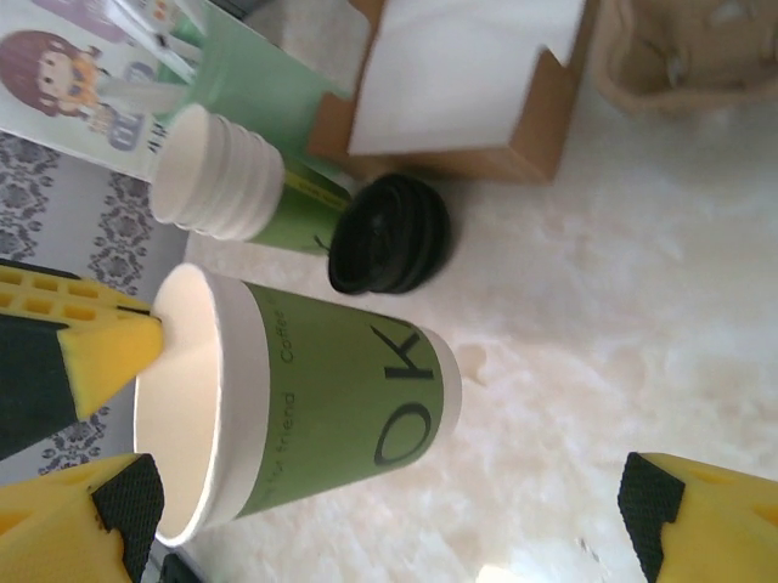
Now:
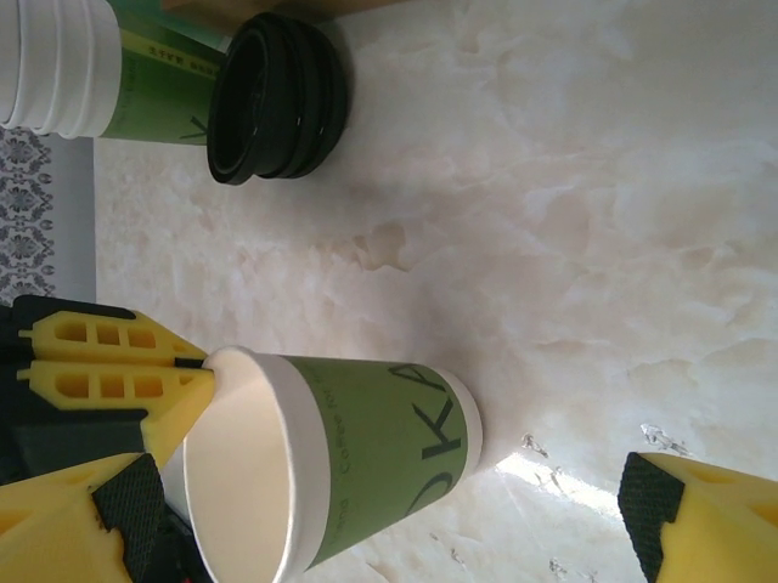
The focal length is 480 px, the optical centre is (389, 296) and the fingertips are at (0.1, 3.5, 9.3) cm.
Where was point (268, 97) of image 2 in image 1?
[399, 237]
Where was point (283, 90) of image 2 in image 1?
[410, 235]
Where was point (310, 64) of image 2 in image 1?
[431, 218]
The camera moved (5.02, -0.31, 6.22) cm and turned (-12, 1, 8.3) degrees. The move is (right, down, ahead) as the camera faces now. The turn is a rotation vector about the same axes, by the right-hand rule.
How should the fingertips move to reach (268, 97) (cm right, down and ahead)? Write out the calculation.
Match in image 1: (399, 237)
Lens distortion: small
Corrected for the turn = (399, 237) rotated by (12, -1, -8.3) degrees = (374, 131)
Shift in x = 374 − 268 = 106 px
Pixels from centre = 374 − 389 = -15 px
Depth = (focal length × move right − pixels from centre × move ahead) ÷ shift = (480 × 5.02 − (-15) × 6.22) ÷ 106 = (2409.6 − (-93.3)) ÷ 106 = 2502.9 ÷ 106 = 23.6 cm
Right of the camera = (x − centre x) × depth ÷ focal length = (268 − 389) × 23.6 ÷ 480 = -5.9 cm
Down from the camera = (y − centre y) × depth ÷ focal length = (97 − 296) × 23.6 ÷ 480 = -9.8 cm
From the fingertips = (right, down, depth) − fingertips = (-5.9, -9.8, 23.6) − (0.1, 3.5, 9.3) = (-6.0, -13.3, 14.3) cm
If I closed now, would that point be between the fingertips? no
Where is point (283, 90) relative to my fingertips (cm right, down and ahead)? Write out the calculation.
Match in image 1: (410, 235)
Lens distortion: small
Corrected for the turn = (410, 235) rotated by (12, -1, -8.3) degrees = (385, 127)
Shift in x = 385 − 283 = 102 px
Pixels from centre = 385 − 389 = -4 px
Depth = (focal length × move right − pixels from centre × move ahead) ÷ shift = (480 × 5.02 − (-4) × 6.22) ÷ 102 = (2409.6 − (-24.88)) ÷ 102 = 2434.48 ÷ 102 = 23.9 cm
Right of the camera = (x − centre x) × depth ÷ focal length = (283 − 389) × 23.9 ÷ 480 = -5.3 cm
Down from the camera = (y − centre y) × depth ÷ focal length = (90 − 296) × 23.9 ÷ 480 = -10.3 cm
From the fingertips = (right, down, depth) − fingertips = (-5.3, -10.3, 23.9) − (0.1, 3.5, 9.3) = (-5.4, -13.8, 14.6) cm
If I closed now, would that point be between the fingertips? no
